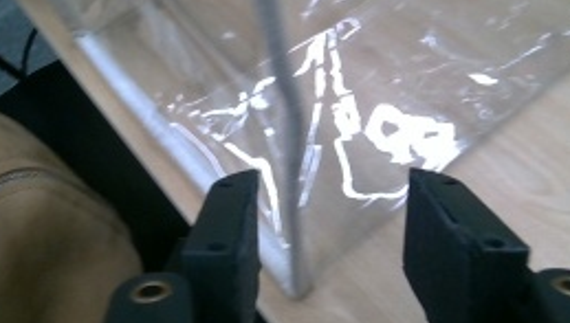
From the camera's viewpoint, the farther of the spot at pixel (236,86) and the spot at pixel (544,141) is the spot at pixel (236,86).
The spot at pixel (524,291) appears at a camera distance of 0.070m.
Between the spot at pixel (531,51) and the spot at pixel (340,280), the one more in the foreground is the spot at pixel (340,280).
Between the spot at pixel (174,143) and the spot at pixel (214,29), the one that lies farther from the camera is the spot at pixel (214,29).
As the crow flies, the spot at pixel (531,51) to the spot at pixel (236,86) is 0.143m.
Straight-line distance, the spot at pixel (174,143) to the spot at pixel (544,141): 0.164m.
